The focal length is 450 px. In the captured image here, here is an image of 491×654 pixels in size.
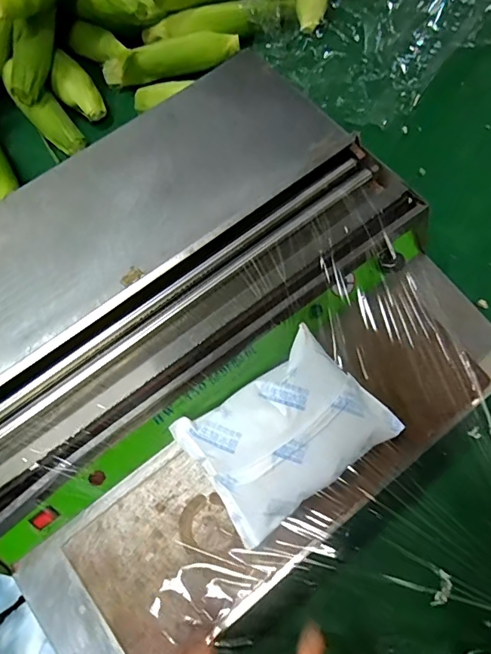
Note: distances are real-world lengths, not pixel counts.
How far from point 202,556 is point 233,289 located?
0.743ft

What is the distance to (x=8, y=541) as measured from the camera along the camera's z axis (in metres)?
0.379

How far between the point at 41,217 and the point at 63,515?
27.1 centimetres

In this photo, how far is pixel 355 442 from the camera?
38.0 centimetres

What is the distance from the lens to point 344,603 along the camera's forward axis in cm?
37.5

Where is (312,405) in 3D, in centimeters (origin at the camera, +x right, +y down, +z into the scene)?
(5.3, 6.1, 35.6)

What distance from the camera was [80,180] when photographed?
452 millimetres

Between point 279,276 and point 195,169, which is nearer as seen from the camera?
point 279,276

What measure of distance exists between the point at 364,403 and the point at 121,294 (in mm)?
231

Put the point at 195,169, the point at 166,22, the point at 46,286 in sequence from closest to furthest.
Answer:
the point at 46,286 → the point at 195,169 → the point at 166,22

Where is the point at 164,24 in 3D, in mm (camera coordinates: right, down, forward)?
(-129, -481, 722)

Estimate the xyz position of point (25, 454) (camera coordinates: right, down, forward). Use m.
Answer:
(-0.170, 0.099, 0.349)

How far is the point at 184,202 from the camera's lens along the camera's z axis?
1.439 ft

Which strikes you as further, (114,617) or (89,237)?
(89,237)

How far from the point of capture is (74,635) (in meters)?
0.372

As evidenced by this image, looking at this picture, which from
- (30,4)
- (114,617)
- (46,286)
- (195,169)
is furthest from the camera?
(30,4)

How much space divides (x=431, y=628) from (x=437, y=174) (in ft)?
1.824

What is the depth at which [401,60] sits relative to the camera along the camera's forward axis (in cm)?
71.7

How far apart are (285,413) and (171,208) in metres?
0.225

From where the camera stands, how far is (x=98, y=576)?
1.226ft

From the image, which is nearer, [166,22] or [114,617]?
[114,617]

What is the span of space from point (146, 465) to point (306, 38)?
0.681m

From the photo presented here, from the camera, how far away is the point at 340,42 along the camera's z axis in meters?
0.705
